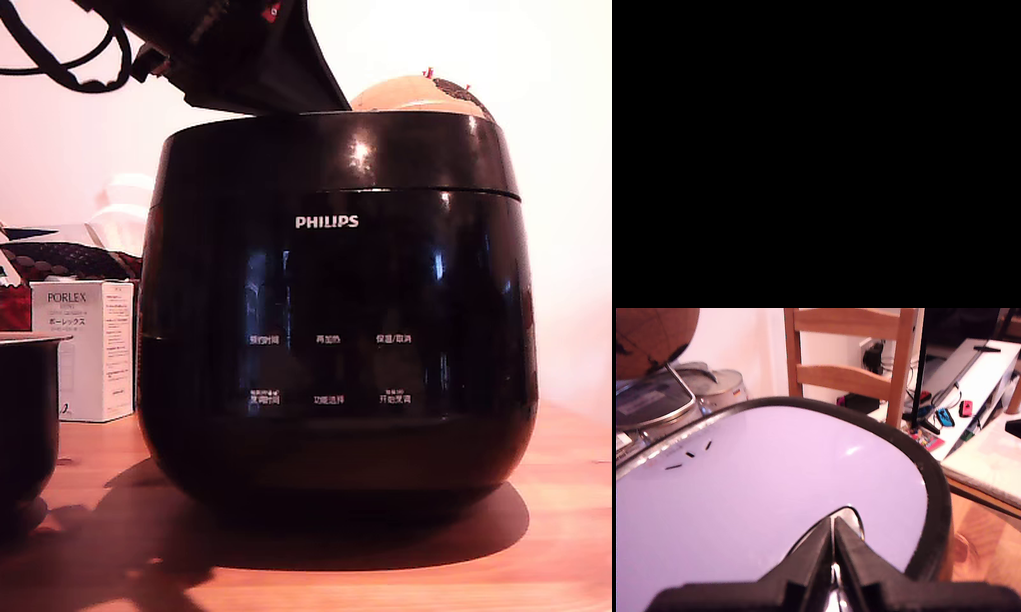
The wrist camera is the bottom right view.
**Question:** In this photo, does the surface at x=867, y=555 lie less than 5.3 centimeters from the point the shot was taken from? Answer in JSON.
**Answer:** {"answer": false}

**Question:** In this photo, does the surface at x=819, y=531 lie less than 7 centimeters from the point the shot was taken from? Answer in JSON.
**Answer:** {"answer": false}

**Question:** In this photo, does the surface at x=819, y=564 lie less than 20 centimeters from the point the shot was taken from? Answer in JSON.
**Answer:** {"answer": true}

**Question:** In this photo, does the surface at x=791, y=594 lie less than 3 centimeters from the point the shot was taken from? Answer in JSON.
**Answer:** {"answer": false}

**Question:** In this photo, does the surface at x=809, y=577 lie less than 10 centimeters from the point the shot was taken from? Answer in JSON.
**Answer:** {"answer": true}

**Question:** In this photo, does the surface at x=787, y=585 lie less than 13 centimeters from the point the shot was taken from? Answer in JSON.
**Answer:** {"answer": true}

